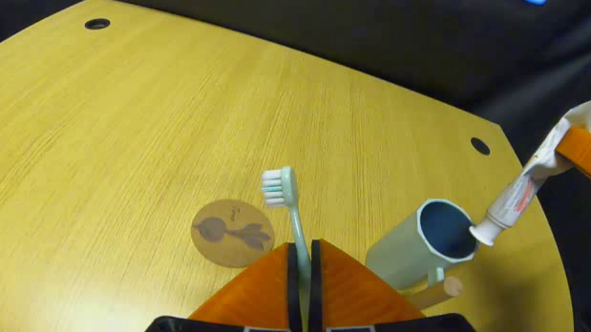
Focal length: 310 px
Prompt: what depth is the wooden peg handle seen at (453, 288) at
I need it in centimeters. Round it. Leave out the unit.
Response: 20

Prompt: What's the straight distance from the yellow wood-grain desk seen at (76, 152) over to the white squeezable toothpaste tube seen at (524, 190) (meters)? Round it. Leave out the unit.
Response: 0.45

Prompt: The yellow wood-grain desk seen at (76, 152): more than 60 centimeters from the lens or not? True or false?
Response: false

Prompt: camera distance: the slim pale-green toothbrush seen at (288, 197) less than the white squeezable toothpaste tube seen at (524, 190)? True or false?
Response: true

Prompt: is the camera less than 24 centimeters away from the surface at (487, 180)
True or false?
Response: false

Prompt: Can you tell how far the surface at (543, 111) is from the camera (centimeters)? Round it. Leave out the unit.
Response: 67

